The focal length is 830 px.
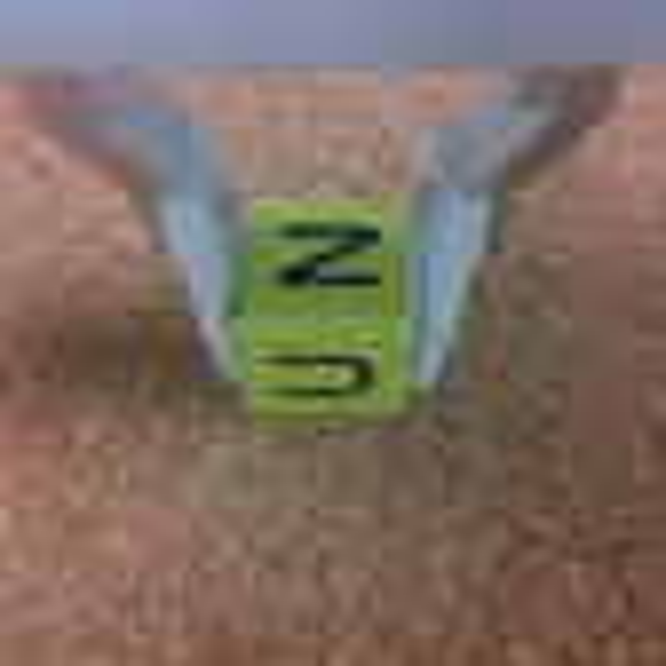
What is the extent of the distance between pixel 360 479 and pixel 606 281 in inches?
2.97

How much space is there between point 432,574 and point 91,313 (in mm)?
92

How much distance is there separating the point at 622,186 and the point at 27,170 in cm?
14.8

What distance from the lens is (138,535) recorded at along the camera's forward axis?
0.155m

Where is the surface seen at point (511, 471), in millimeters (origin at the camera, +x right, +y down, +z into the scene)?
(33, 27, 163)

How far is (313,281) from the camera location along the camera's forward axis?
15.7 centimetres

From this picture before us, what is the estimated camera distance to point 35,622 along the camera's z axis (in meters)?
0.146

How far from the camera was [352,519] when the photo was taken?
6.18 inches

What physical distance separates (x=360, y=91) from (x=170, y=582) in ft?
0.474

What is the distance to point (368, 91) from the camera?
0.765 ft

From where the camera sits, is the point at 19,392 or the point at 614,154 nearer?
the point at 19,392

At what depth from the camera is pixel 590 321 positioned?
18.4 cm

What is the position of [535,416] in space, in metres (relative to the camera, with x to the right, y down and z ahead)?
(0.040, 0.017, 0.170)

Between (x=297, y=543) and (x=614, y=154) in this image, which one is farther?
(x=614, y=154)

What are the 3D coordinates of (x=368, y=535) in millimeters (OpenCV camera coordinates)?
(5, 37, 155)

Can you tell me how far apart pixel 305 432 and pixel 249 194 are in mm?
70

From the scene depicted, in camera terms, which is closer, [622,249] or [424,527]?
[424,527]

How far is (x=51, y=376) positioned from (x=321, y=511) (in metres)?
0.064

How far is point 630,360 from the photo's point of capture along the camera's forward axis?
0.584 feet

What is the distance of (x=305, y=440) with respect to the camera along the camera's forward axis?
0.167m

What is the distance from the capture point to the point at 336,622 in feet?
0.480
